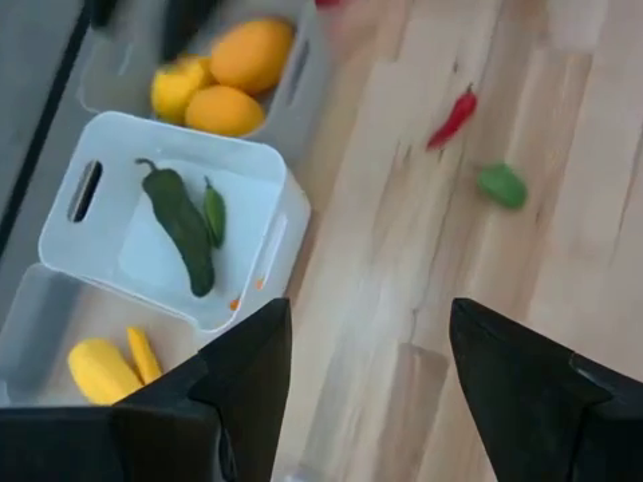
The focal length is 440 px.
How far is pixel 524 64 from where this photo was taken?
350mm

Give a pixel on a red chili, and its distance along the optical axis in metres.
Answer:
(454, 118), 0.349 metres

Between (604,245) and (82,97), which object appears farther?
(82,97)

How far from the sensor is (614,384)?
62 mm

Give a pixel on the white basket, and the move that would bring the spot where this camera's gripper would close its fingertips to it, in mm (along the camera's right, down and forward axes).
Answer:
[249,201], offset (-77, -56, 288)

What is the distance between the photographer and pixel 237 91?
37.6 cm

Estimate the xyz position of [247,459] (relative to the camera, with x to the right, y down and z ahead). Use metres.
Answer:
(-0.012, 0.036, 0.070)

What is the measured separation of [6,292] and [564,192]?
1.912 meters

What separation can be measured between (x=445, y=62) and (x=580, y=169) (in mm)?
143

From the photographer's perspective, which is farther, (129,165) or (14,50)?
(14,50)

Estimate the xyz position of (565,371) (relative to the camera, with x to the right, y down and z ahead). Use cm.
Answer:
(3.9, 2.1, 6.7)

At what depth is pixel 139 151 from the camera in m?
0.409

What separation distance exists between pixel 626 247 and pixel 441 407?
175 millimetres

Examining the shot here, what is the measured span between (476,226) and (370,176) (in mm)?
97

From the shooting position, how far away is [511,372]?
7.6 centimetres

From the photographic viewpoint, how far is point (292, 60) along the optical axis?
1.080 ft

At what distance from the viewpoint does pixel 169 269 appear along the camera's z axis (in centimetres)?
40.8

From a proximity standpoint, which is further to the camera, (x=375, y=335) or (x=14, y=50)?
(x=14, y=50)

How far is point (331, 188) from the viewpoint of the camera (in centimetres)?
38.0

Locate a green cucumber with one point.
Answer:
(181, 221)

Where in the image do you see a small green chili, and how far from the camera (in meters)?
(216, 212), 0.392 meters
